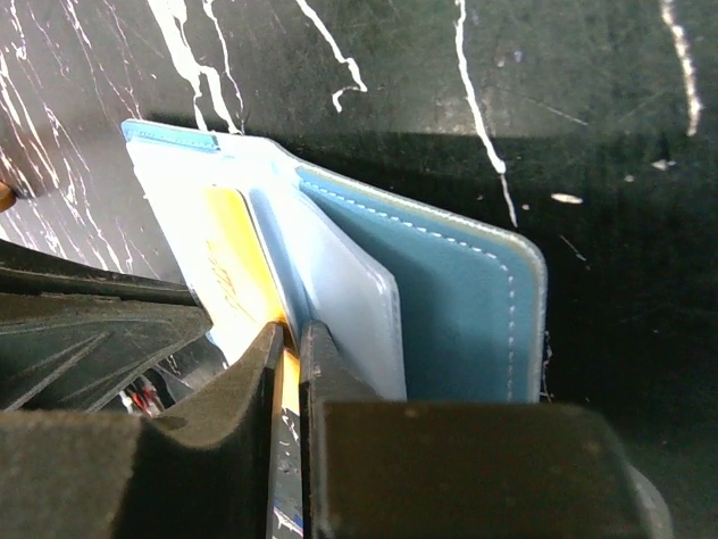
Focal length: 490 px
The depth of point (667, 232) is 2.9 inches.
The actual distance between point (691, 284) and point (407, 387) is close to 2.7 inches.
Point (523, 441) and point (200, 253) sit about 5.8 inches from each other.
